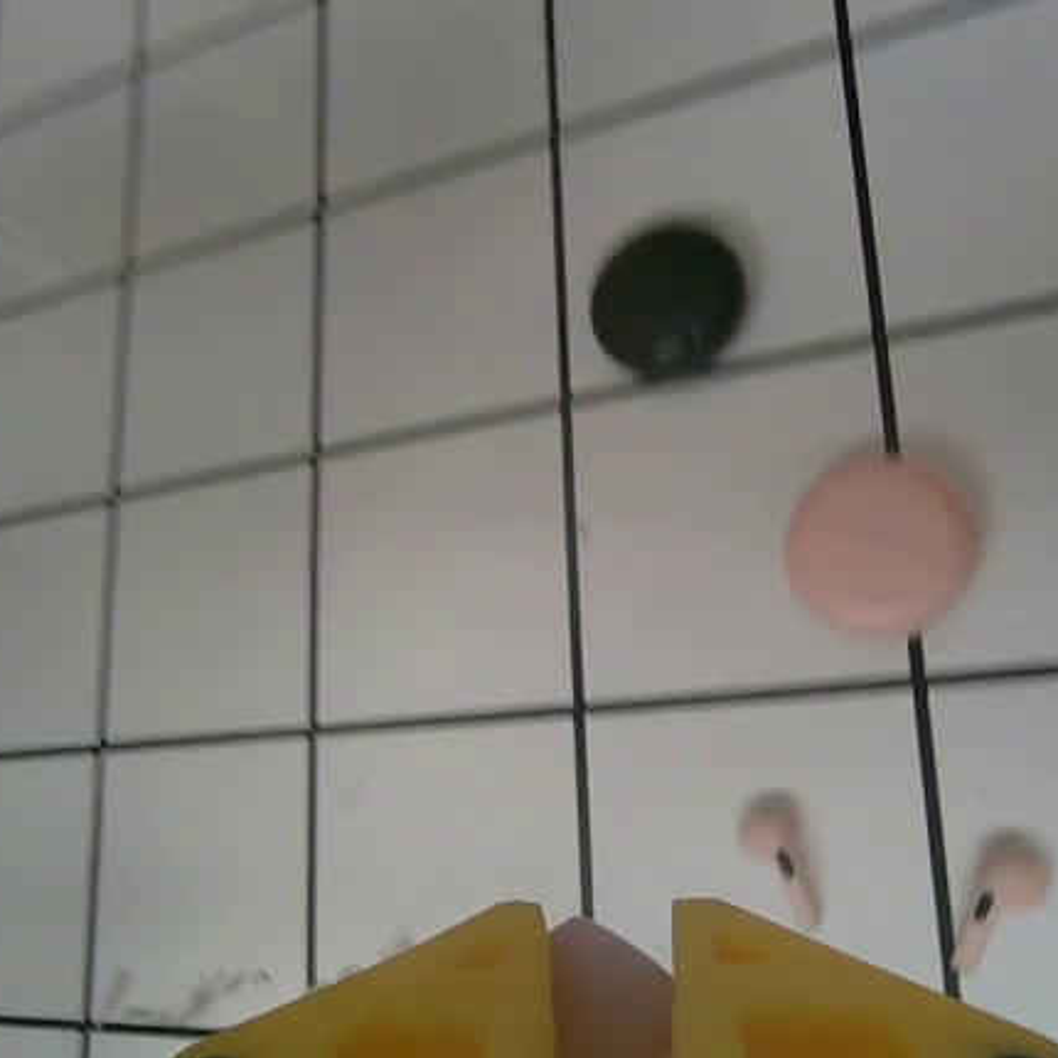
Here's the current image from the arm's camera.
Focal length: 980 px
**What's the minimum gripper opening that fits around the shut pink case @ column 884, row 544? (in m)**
0.050 m

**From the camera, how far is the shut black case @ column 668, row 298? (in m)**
0.289 m

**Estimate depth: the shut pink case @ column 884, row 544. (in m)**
0.252 m

